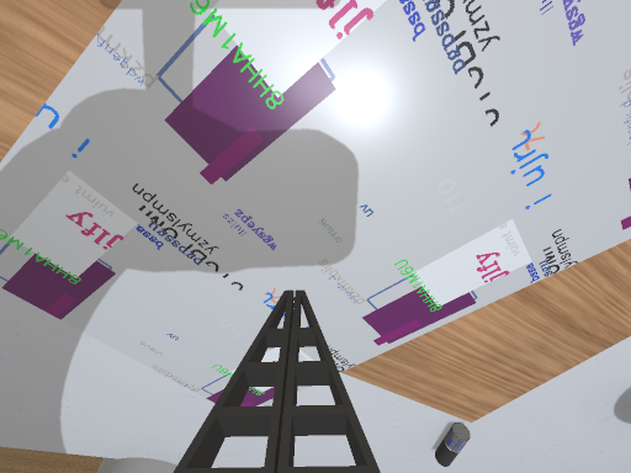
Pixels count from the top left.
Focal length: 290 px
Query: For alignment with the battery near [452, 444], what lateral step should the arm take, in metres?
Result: 0.122 to the right
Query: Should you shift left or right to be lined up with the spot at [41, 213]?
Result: left
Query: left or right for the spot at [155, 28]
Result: left
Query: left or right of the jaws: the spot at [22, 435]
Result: left
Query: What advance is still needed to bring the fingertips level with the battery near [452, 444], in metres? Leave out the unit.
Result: 0.034
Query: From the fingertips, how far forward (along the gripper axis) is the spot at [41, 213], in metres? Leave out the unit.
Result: 0.039
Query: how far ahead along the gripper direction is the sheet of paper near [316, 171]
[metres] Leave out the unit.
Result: 0.041
